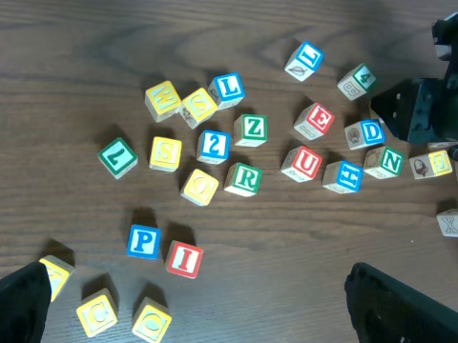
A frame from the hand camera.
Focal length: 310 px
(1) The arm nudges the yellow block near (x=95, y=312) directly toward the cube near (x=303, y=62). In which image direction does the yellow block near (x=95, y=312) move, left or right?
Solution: right
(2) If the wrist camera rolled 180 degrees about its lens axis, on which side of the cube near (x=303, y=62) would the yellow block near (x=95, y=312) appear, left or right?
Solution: right
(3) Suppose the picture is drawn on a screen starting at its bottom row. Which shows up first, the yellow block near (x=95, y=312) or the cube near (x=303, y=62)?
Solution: the yellow block
